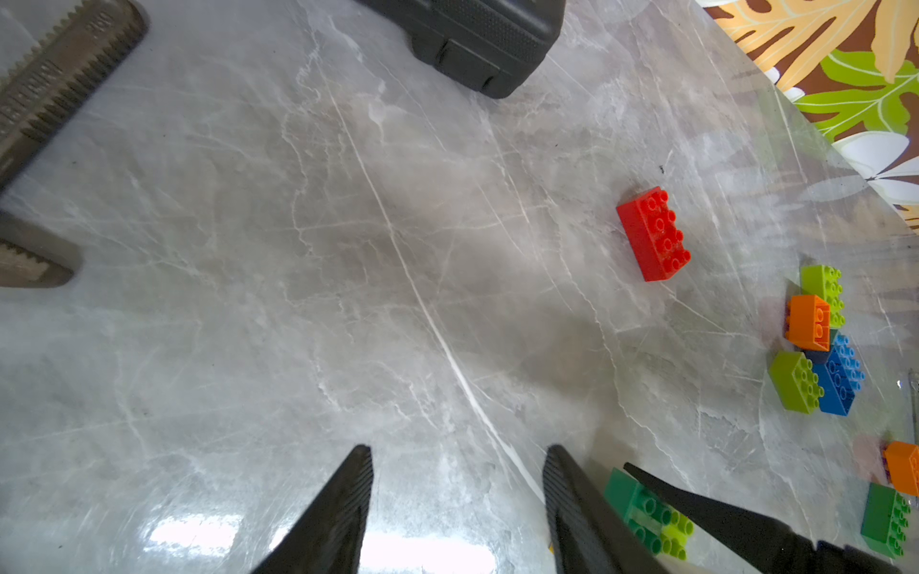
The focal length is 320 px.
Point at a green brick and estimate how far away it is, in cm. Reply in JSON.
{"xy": [638, 504], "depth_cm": 19.0}
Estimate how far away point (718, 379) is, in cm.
29.5
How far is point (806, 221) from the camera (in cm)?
38.8
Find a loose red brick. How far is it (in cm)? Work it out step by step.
Location: (653, 234)
Endpoints: (639, 195), (671, 277)
Span in the image = √((671 − 639)² + (277 − 195)²) = 88 px
True span ≈ 6.5 cm
Depth = focal length × true span / span in the image = 320 × 6.5 / 88 = 23.6 cm
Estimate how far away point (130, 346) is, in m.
0.139
